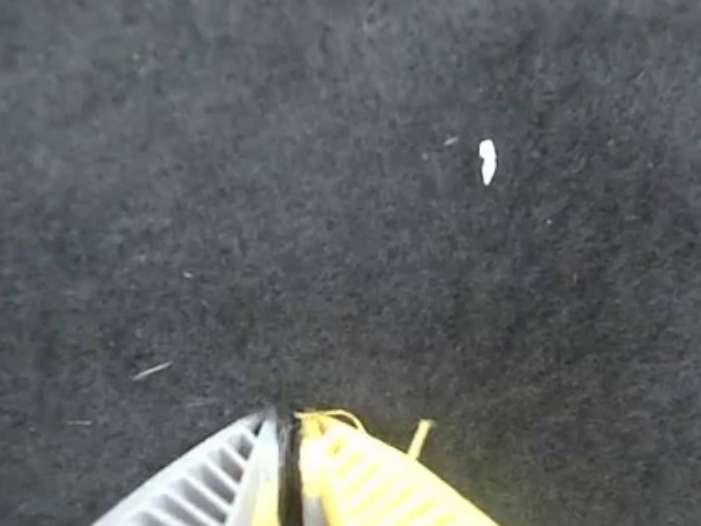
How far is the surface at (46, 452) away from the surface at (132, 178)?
54 millimetres.
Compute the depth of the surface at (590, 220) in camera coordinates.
138 millimetres.
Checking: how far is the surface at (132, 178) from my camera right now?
132 millimetres.
